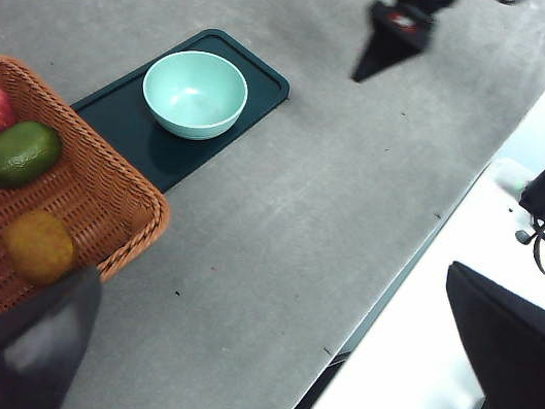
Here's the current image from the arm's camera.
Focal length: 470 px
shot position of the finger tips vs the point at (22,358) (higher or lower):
higher
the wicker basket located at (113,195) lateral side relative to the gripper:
left
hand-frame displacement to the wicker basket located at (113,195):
left: 167 mm, down: 127 mm, forward: 336 mm
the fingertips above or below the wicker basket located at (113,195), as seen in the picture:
below
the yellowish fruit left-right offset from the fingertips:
left: 210 mm
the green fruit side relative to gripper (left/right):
left
